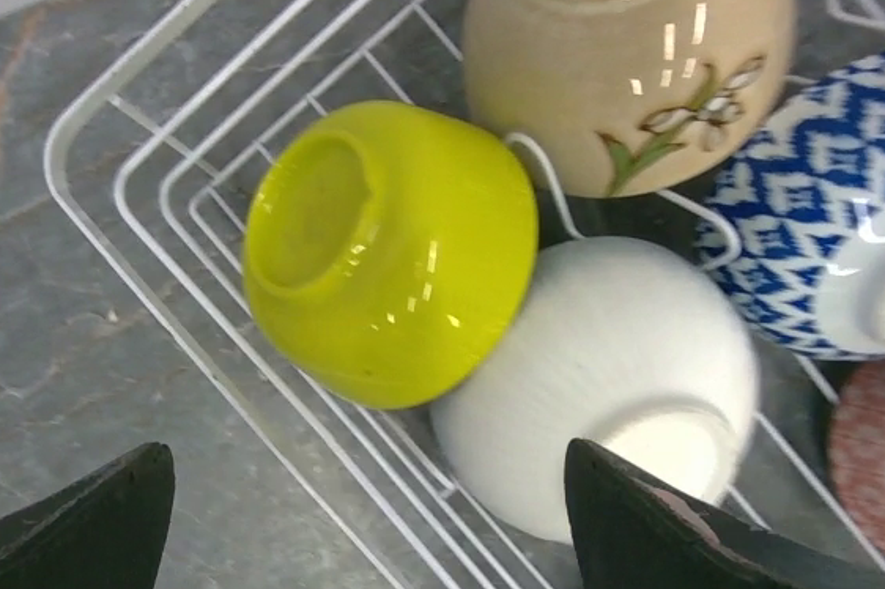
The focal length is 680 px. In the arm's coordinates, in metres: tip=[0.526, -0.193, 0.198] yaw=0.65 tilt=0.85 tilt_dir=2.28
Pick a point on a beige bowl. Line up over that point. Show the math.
Beige bowl: pixel (625, 73)
Spot straight below the gripper: (386, 409)
Offset right in the picture ≈ 0.074 m
Offset up in the picture ≈ 0.104 m
Picture right, in the arm's axes = (cos(yaw), sin(yaw)) = (cos(0.65), sin(0.65)) = (0.796, 0.605)
Picture up, in the arm's axes = (-sin(yaw), cos(yaw)) = (-0.605, 0.796)
Move = offset right · picture right + offset up · picture up = 0.074 · (0.796, 0.605) + 0.104 · (-0.605, 0.796) = (-0.004, 0.128) m
Goal = tip + move = (0.526, -0.193) + (-0.004, 0.128) = (0.522, -0.065) m
Distance to move = √((-0.004)² + 0.128²) = 0.128 m
Lined up before the move (within 0.02 m)? 0.128 ≥ 0.02, so no
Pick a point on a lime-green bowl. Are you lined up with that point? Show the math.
Lime-green bowl: pixel (389, 246)
Spot straight below the gripper: (386, 409)
Offset right in the picture ≈ 0.003 m
Offset up in the picture ≈ 0.052 m
Picture right, in the arm's axes = (cos(yaw), sin(yaw)) = (cos(0.65), sin(0.65)) = (0.796, 0.605)
Picture up, in the arm's axes = (-sin(yaw), cos(yaw)) = (-0.605, 0.796)
Move = offset right · picture right + offset up · picture up = 0.003 · (0.796, 0.605) + 0.052 · (-0.605, 0.796) = (-0.029, 0.043) m
Goal = tip + move = (0.526, -0.193) + (-0.029, 0.043) = (0.497, -0.150) m
Distance to move = √((-0.029)² + 0.043²) = 0.052 m
Lined up (within 0.02 m)? 0.052 ≥ 0.02, so no
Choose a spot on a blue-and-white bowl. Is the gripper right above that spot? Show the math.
Blue-and-white bowl: pixel (862, 207)
Spot straight below the gripper: (386, 409)
Offset right in the picture ≈ 0.148 m
Offset up in the picture ≈ 0.064 m
Picture right, in the arm's axes = (cos(yaw), sin(yaw)) = (cos(0.65), sin(0.65)) = (0.796, 0.605)
Picture up, in the arm's axes = (-sin(yaw), cos(yaw)) = (-0.605, 0.796)
Move = offset right · picture right + offset up · picture up = 0.148 · (0.796, 0.605) + 0.064 · (-0.605, 0.796) = (0.079, 0.140) m
Goal = tip + move = (0.526, -0.193) + (0.079, 0.140) = (0.605, -0.053) m
Distance to move = √(0.079² + 0.140²) = 0.161 m
Lined up (within 0.02 m)? 0.161 ≥ 0.02, so no
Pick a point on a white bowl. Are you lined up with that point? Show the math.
White bowl: pixel (610, 380)
Spot straight below the gripper: (386, 409)
Offset right in the picture ≈ 0.069 m
Offset up in the picture ≈ 0.012 m
Picture right, in the arm's axes = (cos(yaw), sin(yaw)) = (cos(0.65), sin(0.65)) = (0.796, 0.605)
Picture up, in the arm's axes = (-sin(yaw), cos(yaw)) = (-0.605, 0.796)
Move = offset right · picture right + offset up · picture up = 0.069 · (0.796, 0.605) + 0.012 · (-0.605, 0.796) = (0.048, 0.051) m
Goal = tip + move = (0.526, -0.193) + (0.048, 0.051) = (0.574, -0.142) m
Distance to move = √(0.048² + 0.051²) = 0.070 m
Lined up (within 0.02 m)? 0.070 ≥ 0.02, so no
